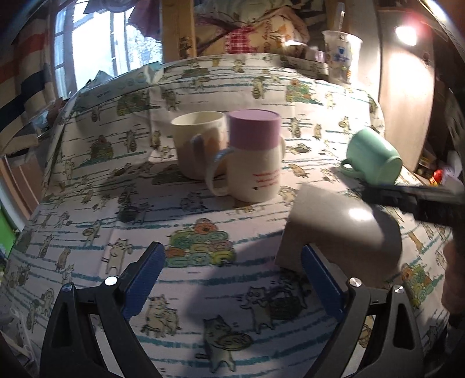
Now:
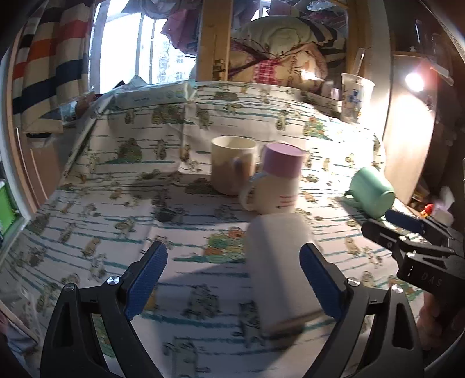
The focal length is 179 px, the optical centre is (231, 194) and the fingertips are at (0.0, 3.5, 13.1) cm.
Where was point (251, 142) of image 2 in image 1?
[218, 114]
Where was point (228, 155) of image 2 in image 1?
[187, 133]
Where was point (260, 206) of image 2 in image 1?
[233, 188]
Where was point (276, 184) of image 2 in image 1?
[247, 160]
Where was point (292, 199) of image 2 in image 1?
[273, 176]
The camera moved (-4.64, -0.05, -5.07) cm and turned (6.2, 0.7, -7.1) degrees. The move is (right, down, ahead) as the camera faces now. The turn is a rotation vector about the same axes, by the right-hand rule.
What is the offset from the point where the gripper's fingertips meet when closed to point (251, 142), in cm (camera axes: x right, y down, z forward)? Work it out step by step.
In image 1: (218, 114)
Lens distortion: small
Without the rotation = (218, 114) rotated by (-6.2, -0.7, 7.1) degrees = (225, 135)
Disparity in x = 225 - 251 = -26 px
Pixels from centre = 225 - 231 = -6 px
Depth = (focal length × move right - pixels from centre × move ahead) / disparity = (179 × (-4.64) - (-6) × (-5.07)) / (-26) = (-830.56 - 30.42) / (-26) = -860.98 / (-26) = 33.1 cm
Right of the camera ≈ 3.9 cm
Down from the camera ≈ -10.0 cm
From the fingertips = (right, down, depth) - fingertips = (3.9, -10.0, 33.1) - (0.0, 3.5, 13.1) = (3.9, -13.5, 20.0) cm
Would closing now pinch that exact spot? no
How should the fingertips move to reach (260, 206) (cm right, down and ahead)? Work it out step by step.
In image 1: (233, 188)
Lens distortion: small
Without the rotation = (233, 188) rotated by (-6.2, -0.7, 7.1) degrees = (230, 208)
Disparity in x = 230 - 260 = -30 px
Pixels from centre = 230 - 231 = -1 px
Depth = (focal length × move right - pixels from centre × move ahead) / disparity = (179 × (-4.64) - (-1) × (-5.07)) / (-30) = (-830.56 - 5.07) / (-30) = -835.63 / (-30) = 27.9 cm
Right of the camera = (x - centre x) × depth / focal length = (260 - 231) × 27.9 / 179 = 4.5 cm
Down from the camera = (y - centre y) × depth / focal length = (206 - 194) × 27.9 / 179 = 1.9 cm
From the fingertips = (right, down, depth) - fingertips = (4.5, 1.9, 27.9) - (0.0, 3.5, 13.1) = (4.5, -1.6, 14.8) cm
Would closing now pinch that exact spot? no
